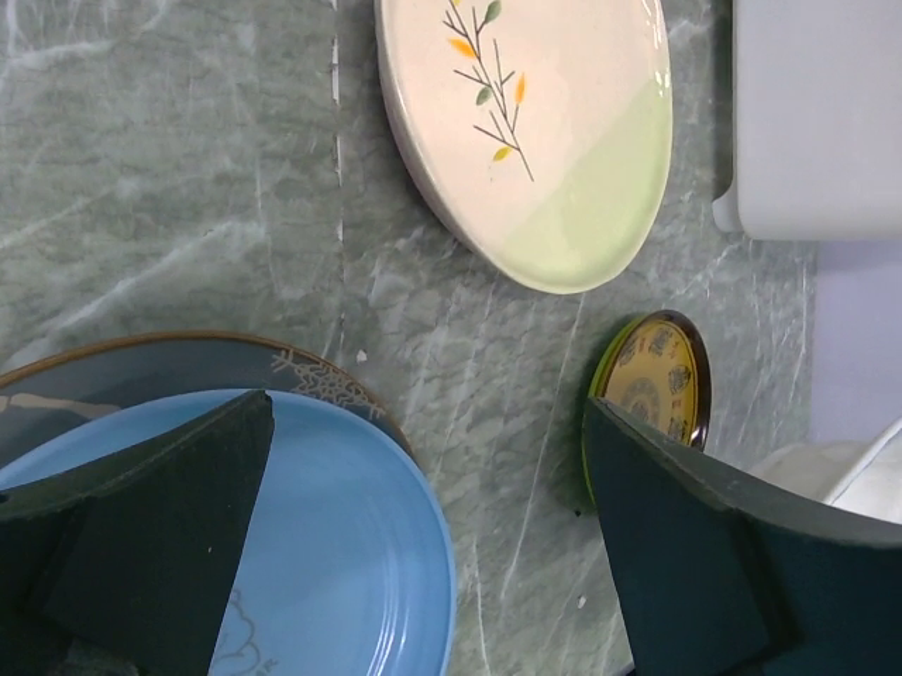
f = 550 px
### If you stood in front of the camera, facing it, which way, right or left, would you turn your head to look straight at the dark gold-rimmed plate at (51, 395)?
right

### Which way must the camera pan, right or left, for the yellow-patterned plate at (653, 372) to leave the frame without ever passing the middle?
left

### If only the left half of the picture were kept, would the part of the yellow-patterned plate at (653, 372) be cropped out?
yes

